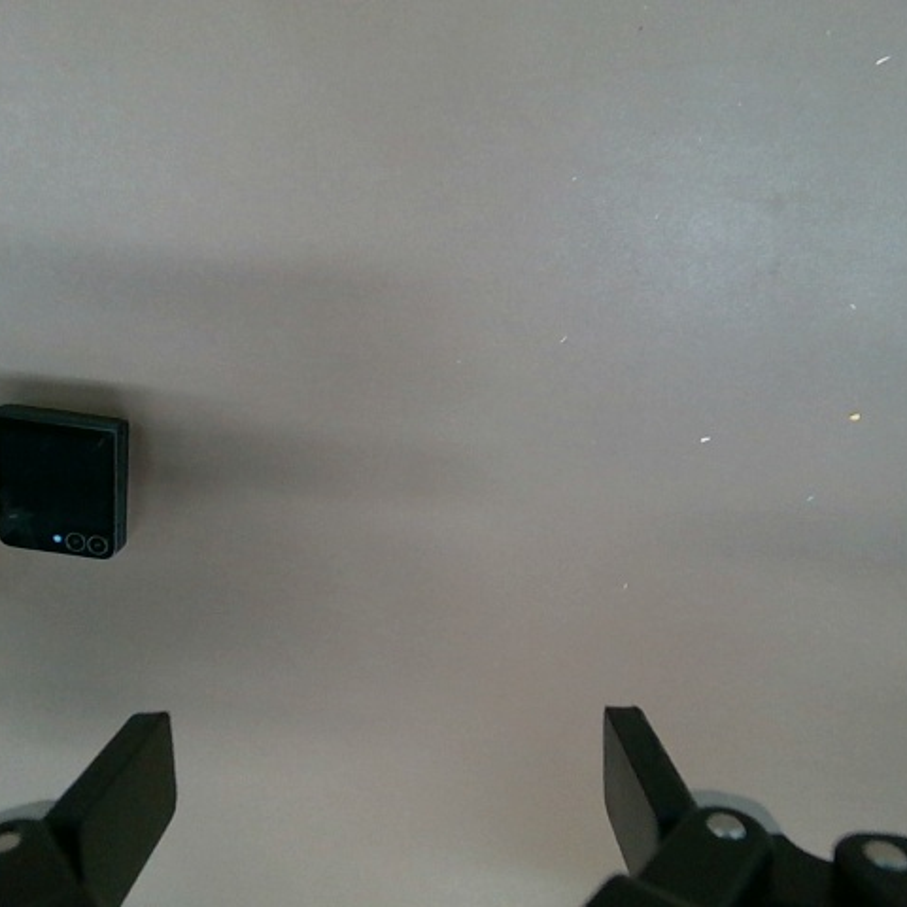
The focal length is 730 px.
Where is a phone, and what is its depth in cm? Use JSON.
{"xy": [61, 479], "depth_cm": 41.3}
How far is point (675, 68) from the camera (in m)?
0.36
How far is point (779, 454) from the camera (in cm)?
40.9
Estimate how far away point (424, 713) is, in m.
0.47
